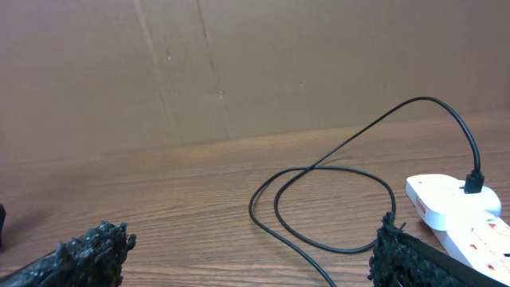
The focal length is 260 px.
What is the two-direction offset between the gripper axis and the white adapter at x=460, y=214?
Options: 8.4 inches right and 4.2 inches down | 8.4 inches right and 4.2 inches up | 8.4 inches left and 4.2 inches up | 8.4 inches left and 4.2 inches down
8.4 inches right and 4.2 inches down
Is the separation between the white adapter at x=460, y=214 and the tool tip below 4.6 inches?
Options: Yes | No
No
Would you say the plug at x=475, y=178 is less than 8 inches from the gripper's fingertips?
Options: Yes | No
No
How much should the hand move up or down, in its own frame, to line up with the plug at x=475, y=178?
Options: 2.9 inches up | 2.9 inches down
2.9 inches down
